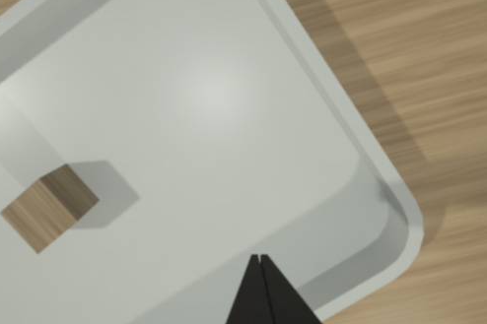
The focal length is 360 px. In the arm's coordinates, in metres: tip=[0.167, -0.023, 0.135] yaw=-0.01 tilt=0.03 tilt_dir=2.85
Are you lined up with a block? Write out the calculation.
Block: pixel (49, 207)
Spot straight below the gripper: (251, 194)
Gap right in the picture ≈ -0.091 m
Gap up in the picture ≈ 0.001 m
Picture right, in the arm's axes = (cos(yaw), sin(yaw)) = (cos(-0.01), sin(-0.01)) = (1.000, -0.010)
Picture up, in the arm's axes = (-sin(yaw), cos(yaw)) = (0.010, 1.000)
Move = gap right × picture right + gap up × picture up = -0.091 × (1.000, -0.010) + 0.001 × (0.010, 1.000) = (-0.091, 0.002) m
Target = tip + move = (0.167, -0.023) + (-0.091, 0.002) = (0.076, -0.021) m
Length of the move = √((-0.091)² + 0.002²) = 0.091 m
Lined up (within 0.02 m)? 0.091 ≥ 0.02, so no
